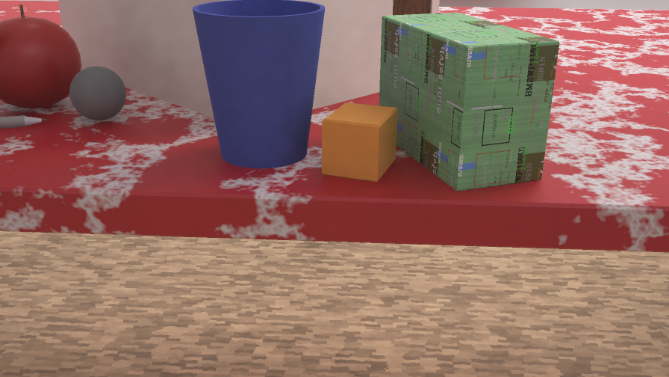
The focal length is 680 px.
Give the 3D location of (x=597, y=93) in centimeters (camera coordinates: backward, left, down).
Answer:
(-63.8, -24.8, -8.9)

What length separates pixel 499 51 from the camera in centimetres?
38.8

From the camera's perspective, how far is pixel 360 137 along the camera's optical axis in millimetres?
419

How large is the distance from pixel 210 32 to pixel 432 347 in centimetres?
120.1

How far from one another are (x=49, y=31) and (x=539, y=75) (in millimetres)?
388

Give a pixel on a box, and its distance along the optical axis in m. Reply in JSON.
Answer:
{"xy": [469, 96], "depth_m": 0.393}

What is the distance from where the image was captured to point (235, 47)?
41.0 centimetres

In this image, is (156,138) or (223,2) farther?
(156,138)

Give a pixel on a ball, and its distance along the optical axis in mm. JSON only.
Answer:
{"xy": [98, 93], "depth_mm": 522}

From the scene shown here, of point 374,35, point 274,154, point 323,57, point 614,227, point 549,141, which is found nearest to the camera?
point 614,227

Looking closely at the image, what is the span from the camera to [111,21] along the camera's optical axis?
633 millimetres

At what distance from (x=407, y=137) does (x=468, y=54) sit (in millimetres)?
102

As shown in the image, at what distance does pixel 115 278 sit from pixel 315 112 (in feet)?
4.396

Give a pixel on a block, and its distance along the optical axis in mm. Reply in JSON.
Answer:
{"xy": [359, 141], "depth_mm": 420}

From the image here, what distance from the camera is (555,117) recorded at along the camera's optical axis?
1.849 feet

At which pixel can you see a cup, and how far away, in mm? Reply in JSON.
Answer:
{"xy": [260, 76], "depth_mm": 418}

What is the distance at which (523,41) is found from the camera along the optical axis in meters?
0.396

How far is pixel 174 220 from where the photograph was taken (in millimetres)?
416

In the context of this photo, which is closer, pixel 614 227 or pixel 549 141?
pixel 614 227

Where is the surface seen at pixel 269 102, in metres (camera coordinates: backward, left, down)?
(-0.427, 0.041, -0.054)

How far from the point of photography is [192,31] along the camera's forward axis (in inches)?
21.47
